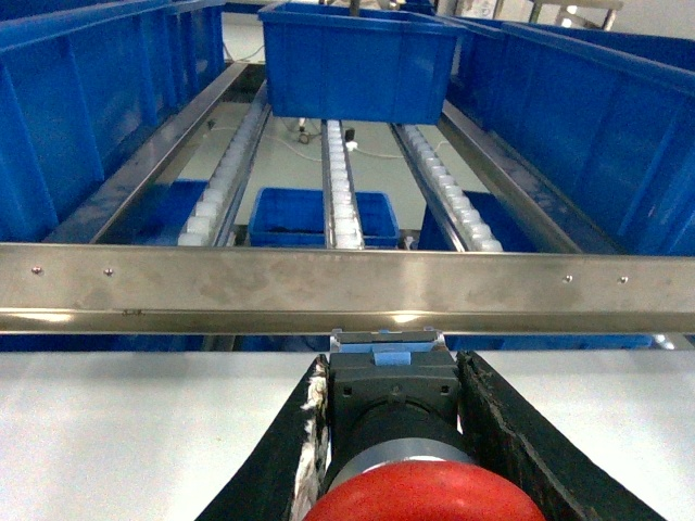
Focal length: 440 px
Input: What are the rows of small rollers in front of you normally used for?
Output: Letting loads slide along easily
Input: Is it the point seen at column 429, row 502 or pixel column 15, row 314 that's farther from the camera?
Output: Pixel column 15, row 314.
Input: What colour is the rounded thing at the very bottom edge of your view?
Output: It is bright red-orange.
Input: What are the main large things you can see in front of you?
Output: Blue bins, a metal rack, a white surface
